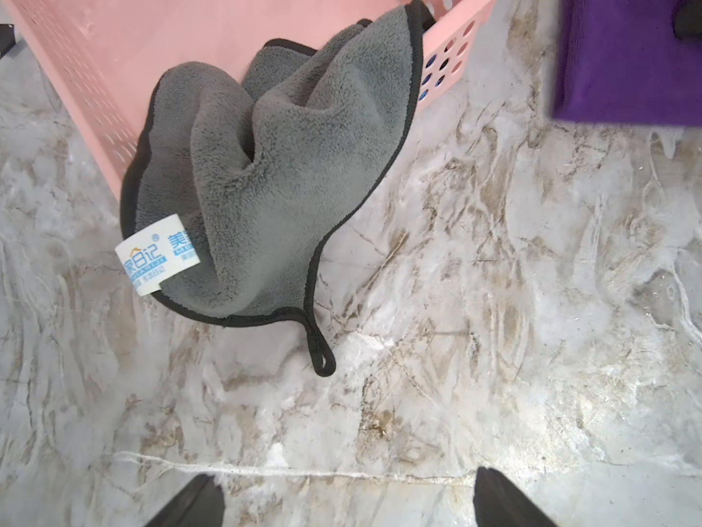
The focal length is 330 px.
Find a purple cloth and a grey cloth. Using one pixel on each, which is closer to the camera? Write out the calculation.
Purple cloth: at (633, 76), depth ~ 24.1 cm
Grey cloth: at (262, 159), depth ~ 15.8 cm
Compare the depths: 15.8 < 24.1
Closer to the camera: grey cloth
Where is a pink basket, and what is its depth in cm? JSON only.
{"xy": [106, 45], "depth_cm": 28.8}
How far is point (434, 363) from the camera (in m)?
0.238
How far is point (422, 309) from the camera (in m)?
0.243
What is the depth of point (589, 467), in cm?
22.2
